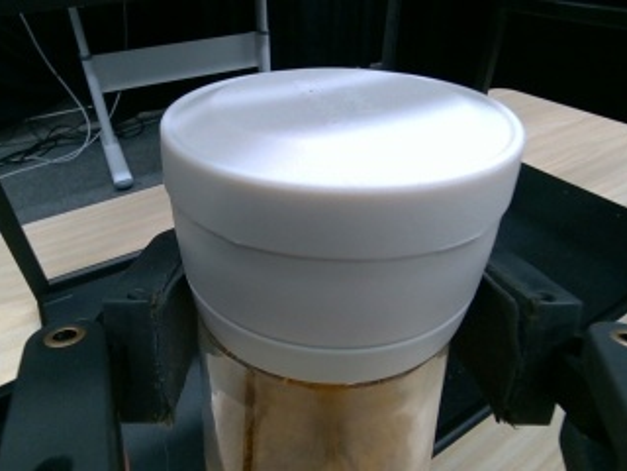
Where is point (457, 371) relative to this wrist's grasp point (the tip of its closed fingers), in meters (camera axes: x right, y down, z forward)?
(0.070, 0.060, 0.103)

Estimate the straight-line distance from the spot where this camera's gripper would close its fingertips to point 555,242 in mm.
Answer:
246

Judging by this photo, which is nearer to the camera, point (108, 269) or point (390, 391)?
point (390, 391)

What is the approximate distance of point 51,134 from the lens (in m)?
1.841

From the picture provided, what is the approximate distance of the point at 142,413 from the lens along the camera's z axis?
0.071m

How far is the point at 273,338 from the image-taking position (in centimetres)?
6.1

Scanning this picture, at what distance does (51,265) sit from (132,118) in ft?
6.278

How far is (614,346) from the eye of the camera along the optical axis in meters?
0.065

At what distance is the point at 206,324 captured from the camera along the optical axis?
0.236ft

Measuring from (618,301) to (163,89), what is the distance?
210.6cm

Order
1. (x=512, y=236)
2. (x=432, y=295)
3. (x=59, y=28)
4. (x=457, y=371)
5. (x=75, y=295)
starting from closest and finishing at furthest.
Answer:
(x=432, y=295) → (x=457, y=371) → (x=75, y=295) → (x=512, y=236) → (x=59, y=28)

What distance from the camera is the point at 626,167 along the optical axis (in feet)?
1.341

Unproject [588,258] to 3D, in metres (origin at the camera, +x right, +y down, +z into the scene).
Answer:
(0.177, 0.015, 0.286)

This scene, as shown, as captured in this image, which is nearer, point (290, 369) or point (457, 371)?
point (290, 369)

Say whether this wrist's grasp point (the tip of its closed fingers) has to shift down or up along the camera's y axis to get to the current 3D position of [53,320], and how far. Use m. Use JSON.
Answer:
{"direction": "down", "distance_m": 0.042}

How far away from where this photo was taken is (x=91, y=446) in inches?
1.78

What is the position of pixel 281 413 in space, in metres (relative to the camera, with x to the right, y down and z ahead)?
(-0.005, 0.029, 0.069)

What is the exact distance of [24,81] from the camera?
171.2 centimetres

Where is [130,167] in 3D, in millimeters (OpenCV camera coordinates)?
(-755, -278, 1700)

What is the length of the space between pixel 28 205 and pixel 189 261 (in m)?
1.713

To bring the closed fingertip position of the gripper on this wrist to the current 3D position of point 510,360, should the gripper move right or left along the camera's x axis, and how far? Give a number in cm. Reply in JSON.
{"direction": "right", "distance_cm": 3.2}

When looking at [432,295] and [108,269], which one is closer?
[432,295]

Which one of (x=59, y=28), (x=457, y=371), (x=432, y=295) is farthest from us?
(x=59, y=28)

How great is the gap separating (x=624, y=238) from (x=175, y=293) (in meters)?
0.329

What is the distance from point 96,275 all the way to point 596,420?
0.877 ft

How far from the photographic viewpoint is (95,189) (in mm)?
1543

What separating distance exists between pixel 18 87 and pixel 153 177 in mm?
738
